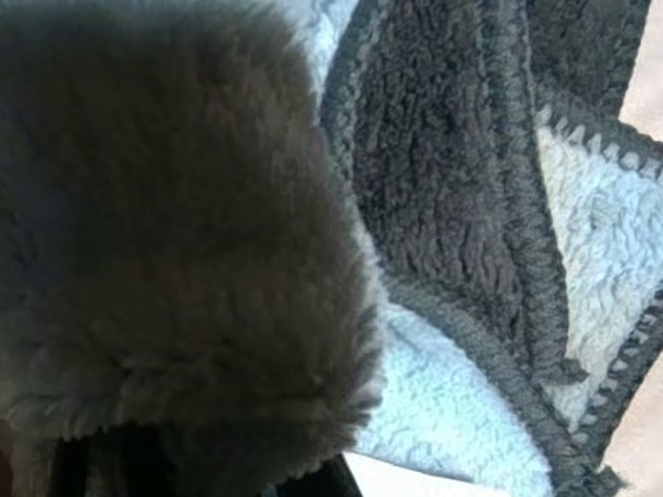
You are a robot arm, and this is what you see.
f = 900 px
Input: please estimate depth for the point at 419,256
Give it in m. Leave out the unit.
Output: 0.141
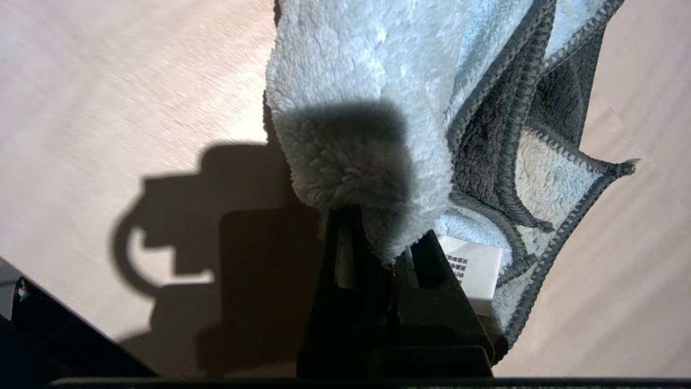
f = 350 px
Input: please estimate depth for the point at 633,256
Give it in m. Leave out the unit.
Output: 0.207
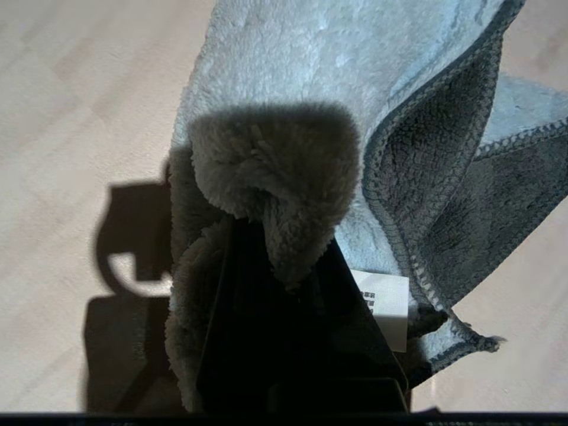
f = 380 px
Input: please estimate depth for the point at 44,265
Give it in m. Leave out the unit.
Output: 0.133
